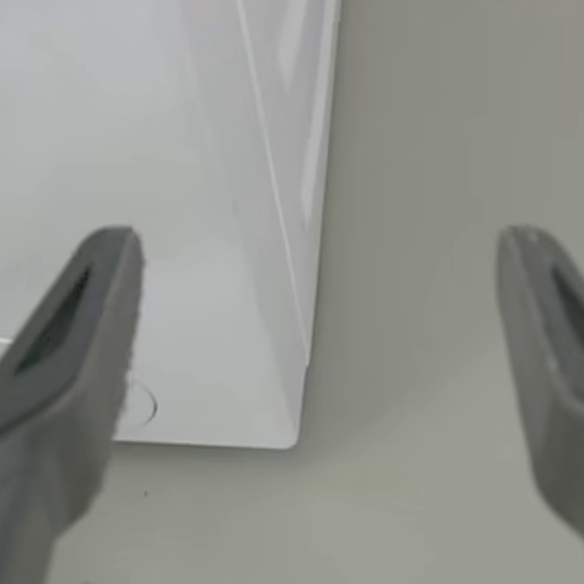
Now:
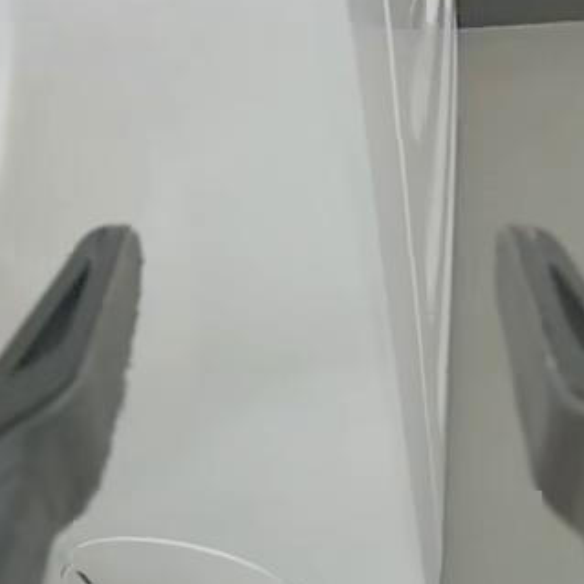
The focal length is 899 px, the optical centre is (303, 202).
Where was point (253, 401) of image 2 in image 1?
[56, 171]
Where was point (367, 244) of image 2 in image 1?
out of view
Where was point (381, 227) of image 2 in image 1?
out of view
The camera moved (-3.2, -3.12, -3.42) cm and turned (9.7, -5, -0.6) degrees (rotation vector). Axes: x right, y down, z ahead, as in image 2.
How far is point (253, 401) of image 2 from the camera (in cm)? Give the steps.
Match in image 1: (56, 171)
Lens distortion: small
Corrected for the turn = (56, 171) rotated by (-9.7, 5, 0.6) degrees = (137, 321)
Parallax in x = 137 - 253 = -116 px
Pixels from centre = 137 - 303 = -166 px
Depth = (focal length * move right - pixels from centre * move ahead) / parallax = (899 * (-3.2) - (-166) * (-3.42)) / (-116) = (-2876.8 - 567.72) / (-116) = -3444.52 / (-116) = 29.7 cm
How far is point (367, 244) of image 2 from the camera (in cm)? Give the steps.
Match in image 1: out of view, so can't triangulate
Depth ≈ 23.6 cm
